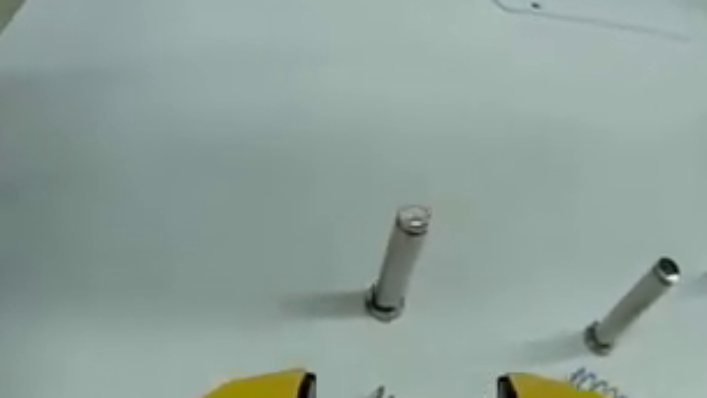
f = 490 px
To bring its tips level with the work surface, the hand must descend 65 millimeters.
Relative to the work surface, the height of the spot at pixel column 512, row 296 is 0 millimeters.
